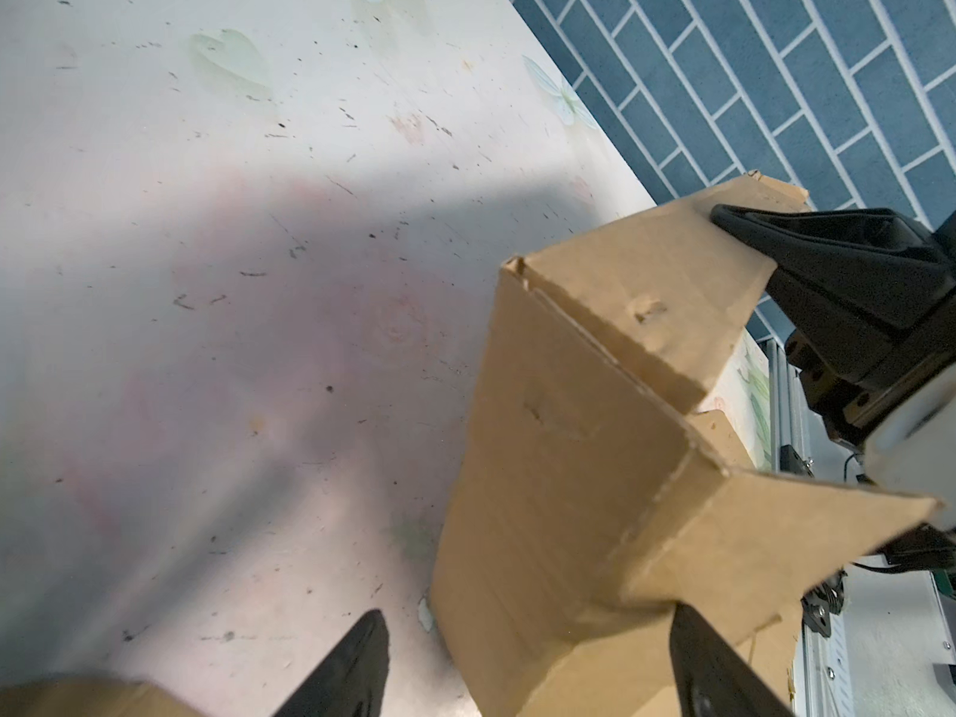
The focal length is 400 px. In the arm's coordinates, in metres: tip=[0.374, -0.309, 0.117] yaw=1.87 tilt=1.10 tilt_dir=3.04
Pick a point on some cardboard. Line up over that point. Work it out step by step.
Cardboard: pixel (607, 516)
Going straight down, the gripper lands at: (367, 627)
Gap right in the picture: about -0.001 m
Gap up in the picture: about 0.018 m
Picture right, in the arm's axes = (cos(yaw), sin(yaw)) = (cos(1.87), sin(1.87)) = (-0.295, 0.956)
Picture up, in the arm's axes = (-sin(yaw), cos(yaw)) = (-0.956, -0.295)
Move = gap right * picture right + gap up * picture up = -0.001 * (-0.295, 0.956) + 0.018 * (-0.956, -0.295) = (-0.017, -0.006) m
Target = tip + move = (0.374, -0.309) + (-0.017, -0.006) = (0.357, -0.315) m
Length of the move = sqrt((-0.017)^2 + (-0.006)^2) = 0.018 m
Lined up to begin with (within 0.02 m)? 0.018 < 0.02, so yes
